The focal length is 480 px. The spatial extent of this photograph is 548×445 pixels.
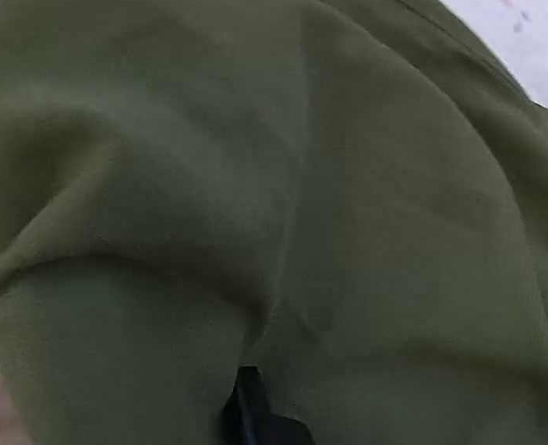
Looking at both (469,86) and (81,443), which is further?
(469,86)

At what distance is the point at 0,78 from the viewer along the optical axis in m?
0.07

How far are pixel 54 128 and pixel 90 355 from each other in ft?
0.12

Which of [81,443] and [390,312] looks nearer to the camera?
[81,443]

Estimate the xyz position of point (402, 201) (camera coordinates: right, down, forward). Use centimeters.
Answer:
(3.6, -0.6, 12.9)

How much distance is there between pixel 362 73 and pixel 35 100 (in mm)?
84

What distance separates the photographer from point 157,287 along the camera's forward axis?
7.7 centimetres

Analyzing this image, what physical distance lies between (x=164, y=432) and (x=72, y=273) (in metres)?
0.03

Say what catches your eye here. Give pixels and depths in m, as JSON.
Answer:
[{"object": "green pants", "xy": [249, 132], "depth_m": 0.091}]

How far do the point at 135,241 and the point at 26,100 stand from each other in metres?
0.03

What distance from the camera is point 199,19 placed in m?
0.09

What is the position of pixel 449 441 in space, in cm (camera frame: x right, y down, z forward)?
(6.0, 6.8, 13.7)

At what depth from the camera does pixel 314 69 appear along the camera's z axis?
115 mm

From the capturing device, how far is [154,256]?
0.246ft

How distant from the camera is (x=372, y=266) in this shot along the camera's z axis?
123 mm

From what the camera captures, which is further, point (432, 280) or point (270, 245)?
point (432, 280)

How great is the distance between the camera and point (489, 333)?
0.14m

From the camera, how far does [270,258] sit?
0.09m
